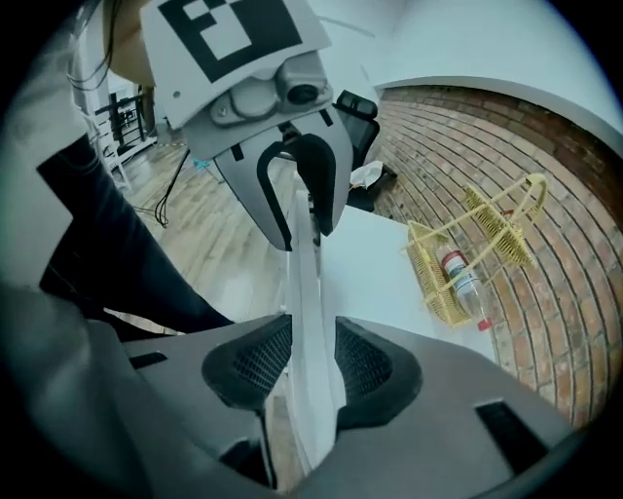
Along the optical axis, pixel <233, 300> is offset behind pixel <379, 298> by 0.573m.
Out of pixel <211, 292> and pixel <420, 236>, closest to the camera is pixel <420, 236>.
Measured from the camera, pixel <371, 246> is 0.320m away.
